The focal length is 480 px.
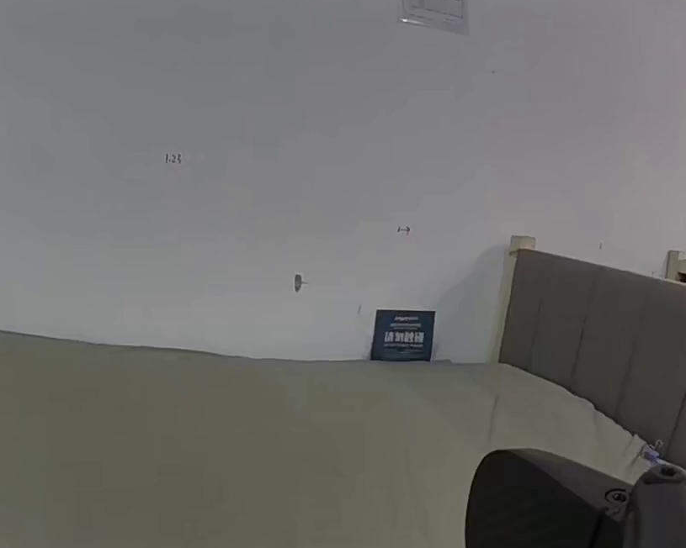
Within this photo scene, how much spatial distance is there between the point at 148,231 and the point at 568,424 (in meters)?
1.013

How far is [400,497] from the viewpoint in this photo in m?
0.628

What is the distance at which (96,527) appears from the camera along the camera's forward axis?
0.443 meters

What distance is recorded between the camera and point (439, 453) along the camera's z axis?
0.760m

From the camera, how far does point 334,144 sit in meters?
1.175

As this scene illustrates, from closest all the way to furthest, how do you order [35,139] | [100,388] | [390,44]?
[100,388], [35,139], [390,44]

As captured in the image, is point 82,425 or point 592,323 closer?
point 82,425

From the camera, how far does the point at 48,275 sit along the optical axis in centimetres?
102.5

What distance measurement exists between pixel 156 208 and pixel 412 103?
717mm

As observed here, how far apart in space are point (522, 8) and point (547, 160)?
458 mm

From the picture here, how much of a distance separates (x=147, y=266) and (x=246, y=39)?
2.034ft

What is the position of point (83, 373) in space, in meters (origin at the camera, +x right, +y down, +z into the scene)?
(-0.499, 0.211, 0.840)

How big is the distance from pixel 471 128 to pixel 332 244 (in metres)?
0.506

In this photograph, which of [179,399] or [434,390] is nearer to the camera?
[179,399]

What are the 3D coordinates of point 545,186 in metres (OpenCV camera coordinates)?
(0.617, -0.242, 1.372)

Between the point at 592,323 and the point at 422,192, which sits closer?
the point at 592,323

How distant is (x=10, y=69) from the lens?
0.912m

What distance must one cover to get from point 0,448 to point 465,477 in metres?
0.674

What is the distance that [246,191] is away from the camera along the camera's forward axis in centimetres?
113.2

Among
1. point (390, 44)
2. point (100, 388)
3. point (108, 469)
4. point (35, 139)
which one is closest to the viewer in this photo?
point (108, 469)

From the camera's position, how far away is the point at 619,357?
34.56 inches

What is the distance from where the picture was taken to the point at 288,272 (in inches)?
47.04

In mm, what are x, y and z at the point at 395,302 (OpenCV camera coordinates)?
(141, 78, 1290)
